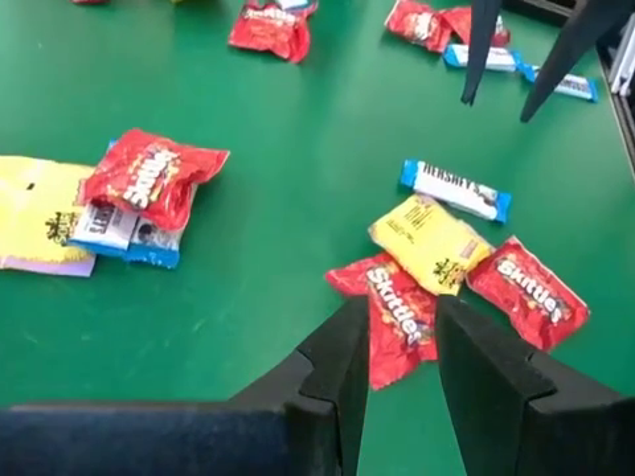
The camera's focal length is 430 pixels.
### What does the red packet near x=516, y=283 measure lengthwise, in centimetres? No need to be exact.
around 8 centimetres

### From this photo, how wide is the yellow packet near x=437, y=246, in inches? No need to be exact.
Close to 3 inches.

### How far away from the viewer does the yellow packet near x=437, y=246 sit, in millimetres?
It's 320 millimetres away.

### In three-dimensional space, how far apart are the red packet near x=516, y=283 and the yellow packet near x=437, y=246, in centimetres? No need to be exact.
Around 7 centimetres, point to point.

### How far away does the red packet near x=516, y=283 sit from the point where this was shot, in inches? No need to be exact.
Roughly 13 inches.

